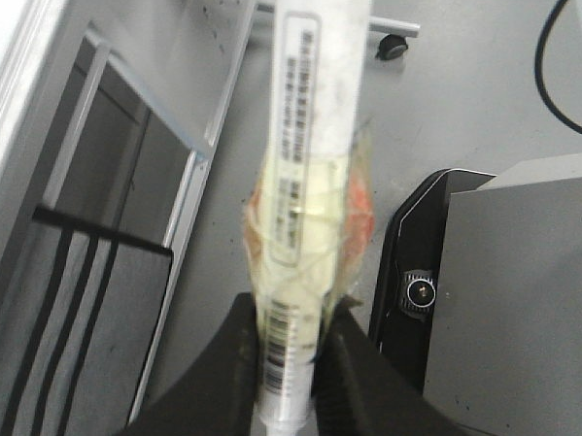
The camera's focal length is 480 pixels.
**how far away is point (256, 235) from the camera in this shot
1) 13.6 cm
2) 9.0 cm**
2) 9.0 cm

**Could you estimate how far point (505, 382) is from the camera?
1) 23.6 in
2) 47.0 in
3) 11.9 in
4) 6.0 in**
1) 23.6 in

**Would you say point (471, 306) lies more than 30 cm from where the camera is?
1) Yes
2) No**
1) Yes

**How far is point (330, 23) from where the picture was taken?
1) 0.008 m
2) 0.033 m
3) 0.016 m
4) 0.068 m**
4) 0.068 m

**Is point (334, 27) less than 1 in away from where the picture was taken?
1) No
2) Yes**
1) No

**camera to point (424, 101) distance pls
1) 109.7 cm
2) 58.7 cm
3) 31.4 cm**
1) 109.7 cm

